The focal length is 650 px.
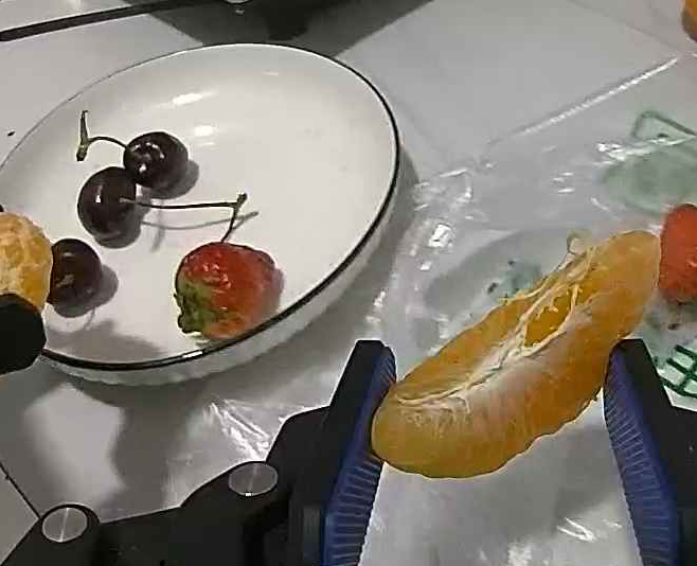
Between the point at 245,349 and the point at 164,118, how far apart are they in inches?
6.34

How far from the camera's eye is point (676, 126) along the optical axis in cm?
22.0

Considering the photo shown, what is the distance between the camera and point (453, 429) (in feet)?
0.356

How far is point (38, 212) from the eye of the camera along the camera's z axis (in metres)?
0.276

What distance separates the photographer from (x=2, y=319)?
13.7cm

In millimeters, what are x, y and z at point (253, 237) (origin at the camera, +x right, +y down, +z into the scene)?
(-38, -17, 256)

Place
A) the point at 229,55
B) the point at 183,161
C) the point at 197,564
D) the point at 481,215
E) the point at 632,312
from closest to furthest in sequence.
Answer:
the point at 197,564, the point at 632,312, the point at 481,215, the point at 183,161, the point at 229,55

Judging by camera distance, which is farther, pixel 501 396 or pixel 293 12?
pixel 293 12

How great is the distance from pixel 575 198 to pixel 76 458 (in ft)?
0.683

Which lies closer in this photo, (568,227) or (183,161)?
(568,227)

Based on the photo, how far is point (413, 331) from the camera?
21.8 centimetres

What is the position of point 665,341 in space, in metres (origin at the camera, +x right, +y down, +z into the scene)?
(0.110, 0.023, 0.210)

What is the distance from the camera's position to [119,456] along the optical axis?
213 millimetres

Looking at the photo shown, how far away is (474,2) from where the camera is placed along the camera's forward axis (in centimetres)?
38.1

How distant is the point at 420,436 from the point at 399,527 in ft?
0.285

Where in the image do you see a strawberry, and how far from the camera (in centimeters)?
(225, 289), 20.9 centimeters

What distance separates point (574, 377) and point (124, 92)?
273 mm

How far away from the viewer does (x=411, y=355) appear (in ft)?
0.699
